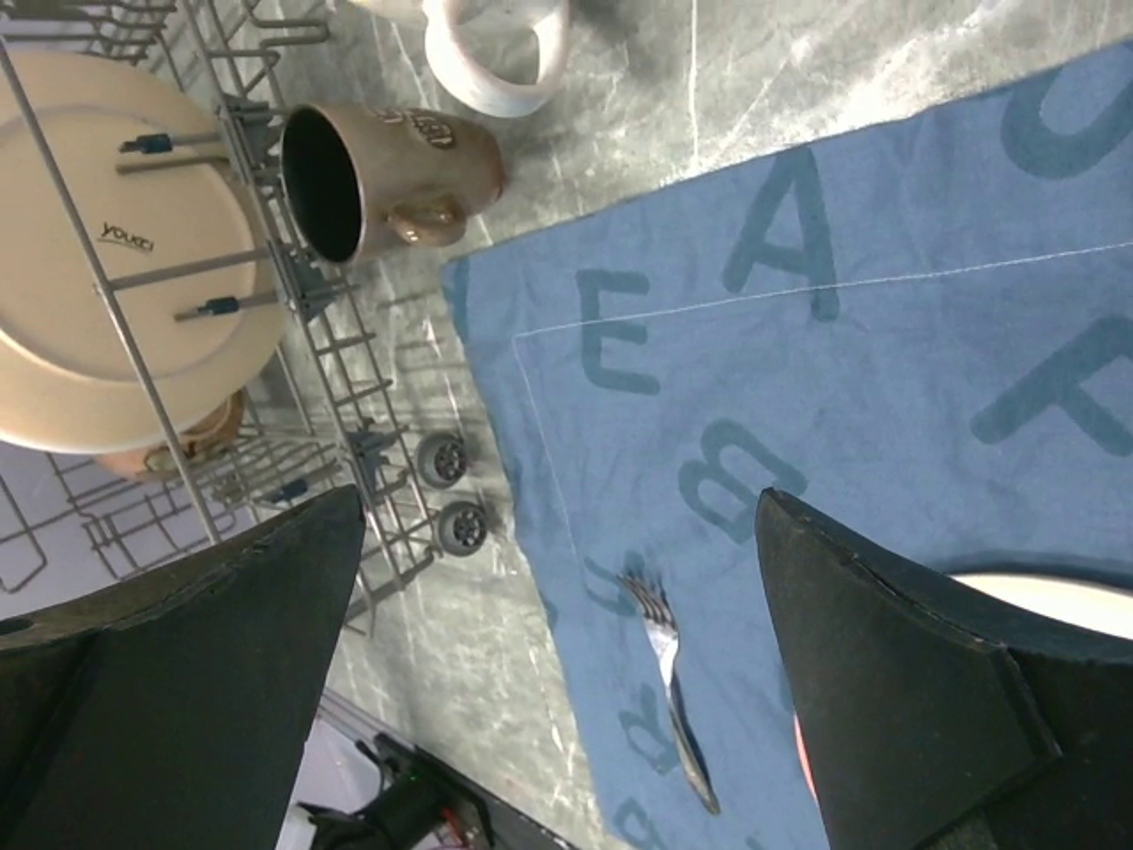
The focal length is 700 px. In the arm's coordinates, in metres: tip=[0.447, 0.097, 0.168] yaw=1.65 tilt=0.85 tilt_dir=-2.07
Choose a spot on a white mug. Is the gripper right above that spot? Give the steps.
White mug: at (501, 98)
Where the gripper would land: (851, 344)
Offset right in the image ≈ -0.107 m
Offset up in the image ≈ 0.079 m
Image right, in the arm's axes = (cos(yaw), sin(yaw)) = (cos(1.65), sin(1.65)) = (-0.079, 0.997)
Image up, in the arm's axes = (-sin(yaw), cos(yaw)) = (-0.997, -0.079)
Move = offset right * image right + offset up * image up = -0.107 * (-0.079, 0.997) + 0.079 * (-0.997, -0.079) = (-0.070, -0.113) m
Goal = tip + move = (0.447, 0.097) + (-0.070, -0.113) = (0.377, -0.016) m
Distance to move = sqrt((-0.070)^2 + (-0.113)^2) = 0.133 m
Lined up (within 0.02 m)? 0.133 >= 0.02, so no
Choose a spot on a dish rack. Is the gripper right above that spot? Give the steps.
Dish rack: at (337, 441)
Where the gripper would land: (851, 344)
Offset right in the image ≈ -0.247 m
Offset up in the image ≈ -0.098 m
Image right, in the arm's axes = (cos(yaw), sin(yaw)) = (cos(1.65), sin(1.65)) = (-0.079, 0.997)
Image up, in the arm's axes = (-sin(yaw), cos(yaw)) = (-0.997, -0.079)
Move = offset right * image right + offset up * image up = -0.247 * (-0.079, 0.997) + (-0.098) * (-0.997, -0.079) = (0.117, -0.239) m
Goal = tip + move = (0.447, 0.097) + (0.117, -0.239) = (0.564, -0.142) m
Distance to move = sqrt(0.117^2 + (-0.239)^2) = 0.266 m
Lined up (within 0.02 m)? 0.266 >= 0.02, so no
